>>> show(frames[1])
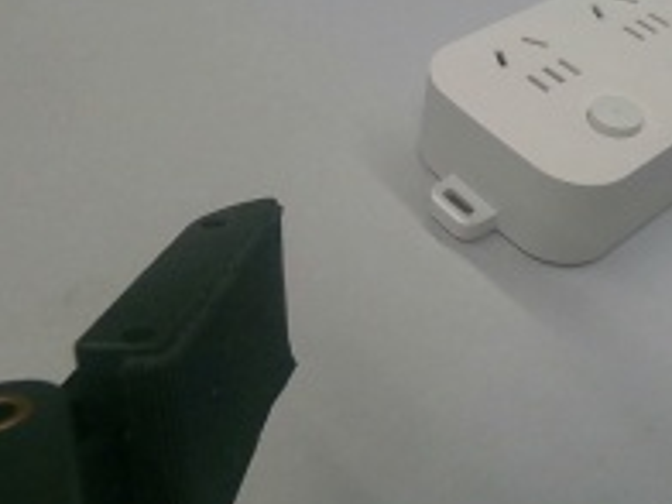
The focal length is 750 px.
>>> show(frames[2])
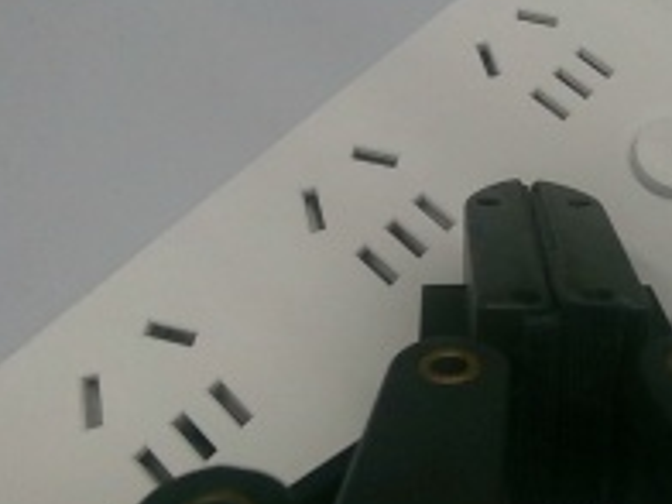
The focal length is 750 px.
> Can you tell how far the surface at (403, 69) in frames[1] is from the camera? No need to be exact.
It's about 249 millimetres away.
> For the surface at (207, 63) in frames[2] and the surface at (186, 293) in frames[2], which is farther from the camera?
The surface at (207, 63) in frames[2] sits farther back.
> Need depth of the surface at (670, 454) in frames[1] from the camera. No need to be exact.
162 millimetres from the camera.
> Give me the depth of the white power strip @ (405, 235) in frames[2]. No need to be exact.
118 millimetres, roughly.
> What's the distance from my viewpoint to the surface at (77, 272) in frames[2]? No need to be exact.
157 millimetres or so.
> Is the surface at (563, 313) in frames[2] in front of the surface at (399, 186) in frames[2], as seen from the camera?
Yes
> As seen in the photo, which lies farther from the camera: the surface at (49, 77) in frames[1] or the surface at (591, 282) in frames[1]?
Farther: the surface at (49, 77) in frames[1]
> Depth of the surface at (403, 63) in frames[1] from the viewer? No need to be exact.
Estimated at 252 millimetres.
